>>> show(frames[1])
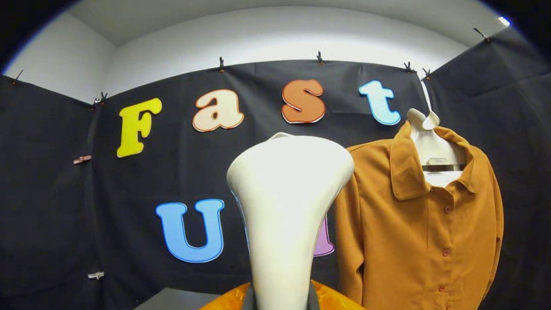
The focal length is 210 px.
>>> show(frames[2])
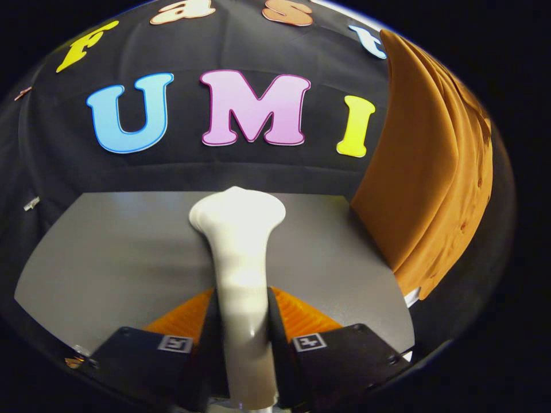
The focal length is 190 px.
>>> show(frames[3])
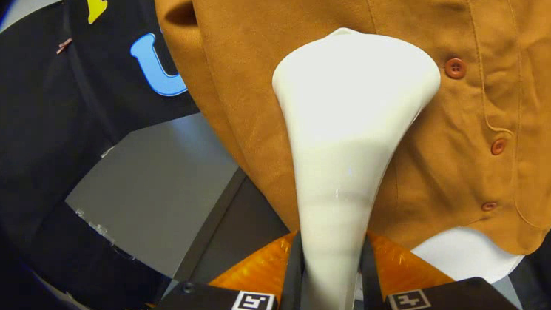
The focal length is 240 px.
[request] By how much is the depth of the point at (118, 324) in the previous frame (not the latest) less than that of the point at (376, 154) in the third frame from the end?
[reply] 0.276 metres.
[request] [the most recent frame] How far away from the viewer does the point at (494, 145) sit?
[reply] 0.134 metres.
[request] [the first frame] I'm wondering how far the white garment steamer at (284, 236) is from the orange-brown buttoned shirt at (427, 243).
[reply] 0.354 metres.
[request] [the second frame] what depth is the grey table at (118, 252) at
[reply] 0.164 metres.
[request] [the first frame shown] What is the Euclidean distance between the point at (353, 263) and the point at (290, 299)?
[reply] 0.261 metres.
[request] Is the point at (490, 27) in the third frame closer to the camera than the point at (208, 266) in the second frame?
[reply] Yep.
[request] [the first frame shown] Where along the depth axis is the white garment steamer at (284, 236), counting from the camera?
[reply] 0.115 metres.
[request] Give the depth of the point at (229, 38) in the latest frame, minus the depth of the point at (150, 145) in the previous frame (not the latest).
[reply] -0.333 metres.
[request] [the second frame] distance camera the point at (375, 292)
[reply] 0.174 metres.
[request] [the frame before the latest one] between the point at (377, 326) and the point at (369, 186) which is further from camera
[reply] The point at (369, 186).
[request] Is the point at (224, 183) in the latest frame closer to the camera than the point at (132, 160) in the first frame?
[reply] Yep.
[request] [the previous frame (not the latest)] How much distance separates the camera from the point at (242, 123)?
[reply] 0.547 metres.
